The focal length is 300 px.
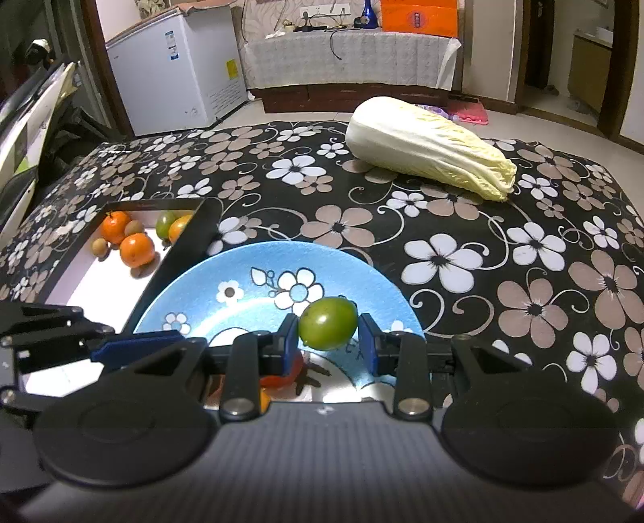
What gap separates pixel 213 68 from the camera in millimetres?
1620

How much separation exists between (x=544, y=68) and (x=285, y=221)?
332.9cm

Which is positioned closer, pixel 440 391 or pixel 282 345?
pixel 282 345

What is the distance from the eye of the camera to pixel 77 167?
56.7 cm

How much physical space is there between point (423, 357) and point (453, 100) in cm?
201.6

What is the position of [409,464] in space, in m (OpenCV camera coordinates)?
(0.014, 0.037, 0.039)

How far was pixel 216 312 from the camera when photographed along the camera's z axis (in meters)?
0.226

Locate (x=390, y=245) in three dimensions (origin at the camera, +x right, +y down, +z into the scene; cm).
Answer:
(5.8, -0.2, 27.1)

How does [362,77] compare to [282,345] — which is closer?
[282,345]

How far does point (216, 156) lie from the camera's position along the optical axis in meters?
0.445

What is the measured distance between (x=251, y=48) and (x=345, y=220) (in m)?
1.735

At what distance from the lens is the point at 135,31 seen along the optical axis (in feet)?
4.130

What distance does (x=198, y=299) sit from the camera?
22.4 centimetres

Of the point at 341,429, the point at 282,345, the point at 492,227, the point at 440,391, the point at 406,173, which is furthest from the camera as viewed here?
the point at 406,173

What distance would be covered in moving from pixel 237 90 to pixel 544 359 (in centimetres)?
232.6

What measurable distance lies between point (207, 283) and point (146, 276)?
0.098 metres

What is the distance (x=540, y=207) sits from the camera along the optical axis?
287 millimetres

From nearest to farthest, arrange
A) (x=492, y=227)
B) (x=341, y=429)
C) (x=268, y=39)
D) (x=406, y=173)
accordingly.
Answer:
(x=341, y=429), (x=492, y=227), (x=406, y=173), (x=268, y=39)

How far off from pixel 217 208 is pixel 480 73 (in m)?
2.020

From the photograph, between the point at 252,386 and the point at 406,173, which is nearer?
the point at 252,386

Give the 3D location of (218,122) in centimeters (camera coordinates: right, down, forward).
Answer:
(-74.4, -86.5, 184.1)

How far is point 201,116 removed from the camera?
5.557ft

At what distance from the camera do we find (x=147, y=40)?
51.45 inches
